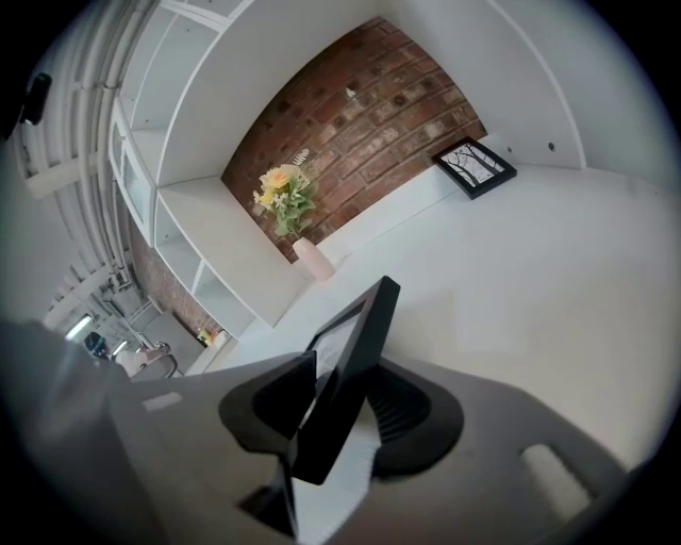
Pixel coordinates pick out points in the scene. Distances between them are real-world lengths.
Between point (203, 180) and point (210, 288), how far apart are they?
1.253 feet

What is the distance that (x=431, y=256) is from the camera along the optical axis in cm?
20.8

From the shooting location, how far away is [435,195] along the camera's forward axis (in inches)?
13.07

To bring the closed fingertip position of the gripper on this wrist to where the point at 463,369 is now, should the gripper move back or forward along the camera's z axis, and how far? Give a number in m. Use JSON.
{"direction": "back", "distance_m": 0.021}

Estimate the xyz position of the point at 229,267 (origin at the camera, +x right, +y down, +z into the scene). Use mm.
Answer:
(-285, -9, 360)

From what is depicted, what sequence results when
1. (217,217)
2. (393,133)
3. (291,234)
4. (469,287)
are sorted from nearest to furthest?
(469,287) → (393,133) → (217,217) → (291,234)

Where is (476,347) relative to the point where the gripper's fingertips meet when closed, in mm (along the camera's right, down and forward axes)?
(105, 3, -16)

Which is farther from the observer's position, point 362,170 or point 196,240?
point 362,170

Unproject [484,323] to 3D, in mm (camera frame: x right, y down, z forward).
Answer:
(112, 41, 98)

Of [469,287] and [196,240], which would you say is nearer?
[469,287]

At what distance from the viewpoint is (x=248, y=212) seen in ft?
1.879

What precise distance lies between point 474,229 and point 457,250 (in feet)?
0.156

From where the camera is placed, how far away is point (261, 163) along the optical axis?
46.2cm

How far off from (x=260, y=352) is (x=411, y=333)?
0.337m

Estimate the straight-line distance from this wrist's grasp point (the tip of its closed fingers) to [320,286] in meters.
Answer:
0.300

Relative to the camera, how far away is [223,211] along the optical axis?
0.405 meters

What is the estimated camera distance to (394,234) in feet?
1.175

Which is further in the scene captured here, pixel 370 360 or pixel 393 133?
pixel 393 133

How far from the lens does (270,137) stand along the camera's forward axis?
1.343 ft

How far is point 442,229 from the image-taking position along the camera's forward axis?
9.38 inches

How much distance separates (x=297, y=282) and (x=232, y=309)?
297mm

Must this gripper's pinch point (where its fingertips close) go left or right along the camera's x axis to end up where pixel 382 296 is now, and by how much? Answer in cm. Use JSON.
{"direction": "right", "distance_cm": 3.5}

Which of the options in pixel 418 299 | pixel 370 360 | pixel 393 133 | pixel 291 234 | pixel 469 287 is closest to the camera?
pixel 370 360

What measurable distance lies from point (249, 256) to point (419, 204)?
47.6cm

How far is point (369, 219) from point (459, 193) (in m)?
0.226

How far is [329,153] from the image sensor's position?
1.356 feet

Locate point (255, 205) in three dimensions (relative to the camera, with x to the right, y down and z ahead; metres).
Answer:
(-0.330, -0.251, 0.553)
